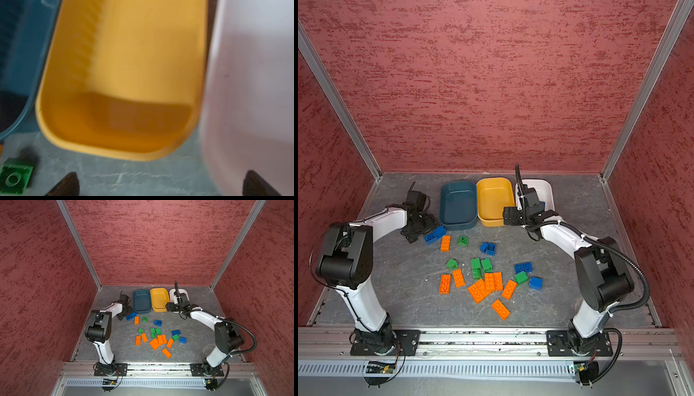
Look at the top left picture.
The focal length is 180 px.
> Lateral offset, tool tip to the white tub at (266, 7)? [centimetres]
12.6cm right
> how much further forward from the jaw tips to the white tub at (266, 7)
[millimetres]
156mm
